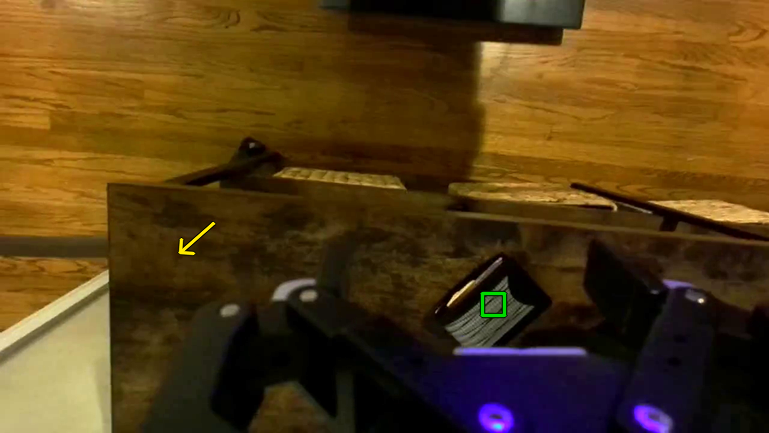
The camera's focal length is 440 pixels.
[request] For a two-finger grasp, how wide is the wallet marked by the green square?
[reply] Approximately 11.3 cm
